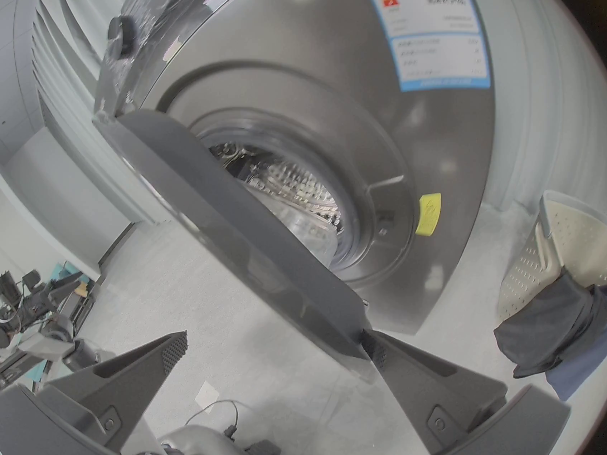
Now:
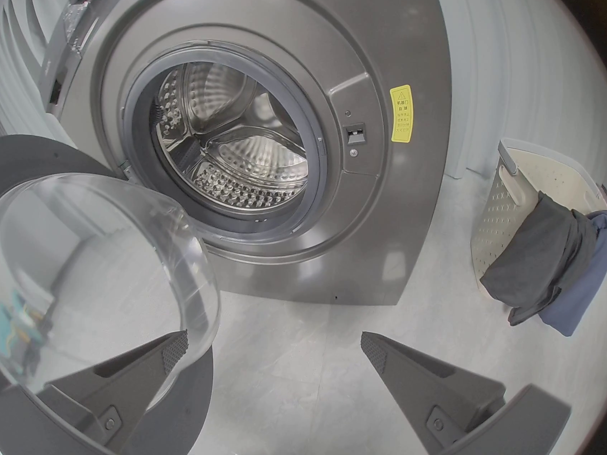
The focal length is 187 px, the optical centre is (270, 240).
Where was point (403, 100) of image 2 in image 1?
[432, 204]
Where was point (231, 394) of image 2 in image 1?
[255, 384]
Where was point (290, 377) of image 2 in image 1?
[308, 380]
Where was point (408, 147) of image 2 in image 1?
[430, 237]
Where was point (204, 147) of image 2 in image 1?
[255, 166]
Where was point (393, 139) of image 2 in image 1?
[417, 231]
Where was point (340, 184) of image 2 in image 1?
[369, 249]
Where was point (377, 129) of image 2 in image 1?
[405, 219]
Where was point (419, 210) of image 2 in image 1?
[436, 278]
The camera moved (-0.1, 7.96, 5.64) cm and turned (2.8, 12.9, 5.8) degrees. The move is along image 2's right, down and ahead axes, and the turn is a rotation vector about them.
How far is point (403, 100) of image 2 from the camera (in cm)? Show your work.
Same point in image 1: (432, 204)
Lens distortion: too large to triangulate
Depth ≈ 11.5 cm
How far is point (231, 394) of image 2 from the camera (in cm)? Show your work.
Same point in image 1: (255, 384)
Lens distortion: too large to triangulate
Depth ≈ 43.9 cm
